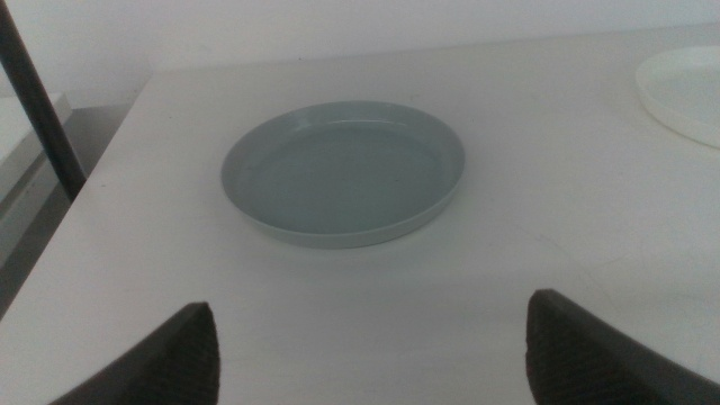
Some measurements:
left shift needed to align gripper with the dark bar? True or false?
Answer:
true
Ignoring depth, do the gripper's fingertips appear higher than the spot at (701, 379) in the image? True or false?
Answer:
True.
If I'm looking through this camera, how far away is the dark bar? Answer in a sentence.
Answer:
It's 380 millimeters away.
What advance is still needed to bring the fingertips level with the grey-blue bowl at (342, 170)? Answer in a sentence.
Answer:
The grey-blue bowl is 291 millimeters ahead.
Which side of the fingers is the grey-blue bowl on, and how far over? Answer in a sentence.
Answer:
I'd say 17 millimeters to the left.
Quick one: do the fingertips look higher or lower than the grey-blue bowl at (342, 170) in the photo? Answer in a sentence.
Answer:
In the photo, the fingertips appear lower than the grey-blue bowl at (342, 170).
